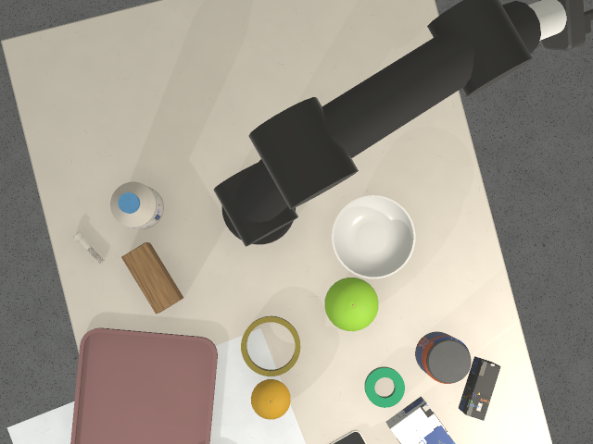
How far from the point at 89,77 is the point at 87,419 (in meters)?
0.540

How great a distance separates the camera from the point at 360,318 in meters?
1.582

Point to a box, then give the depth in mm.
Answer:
(479, 388), 1575 mm

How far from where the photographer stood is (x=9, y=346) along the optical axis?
7.728ft

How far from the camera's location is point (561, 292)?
7.749 ft

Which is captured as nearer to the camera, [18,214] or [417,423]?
[417,423]

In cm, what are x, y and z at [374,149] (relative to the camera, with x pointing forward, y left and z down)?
(166.3, -12.4, -11.5)

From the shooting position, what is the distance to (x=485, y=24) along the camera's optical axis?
1.187 meters

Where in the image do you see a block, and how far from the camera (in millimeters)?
(152,277), 1600 millimeters

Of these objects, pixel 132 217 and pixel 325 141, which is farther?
pixel 132 217

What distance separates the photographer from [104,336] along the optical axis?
164.8 centimetres

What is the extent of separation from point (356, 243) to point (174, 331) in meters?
0.318

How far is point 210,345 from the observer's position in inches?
64.45

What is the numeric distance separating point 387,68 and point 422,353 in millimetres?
525

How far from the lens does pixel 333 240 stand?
63.51 inches

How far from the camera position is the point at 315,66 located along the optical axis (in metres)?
1.668

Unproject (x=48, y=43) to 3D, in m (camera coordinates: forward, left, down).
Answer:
(1.668, 0.394, -0.285)

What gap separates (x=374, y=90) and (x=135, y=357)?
2.262 feet
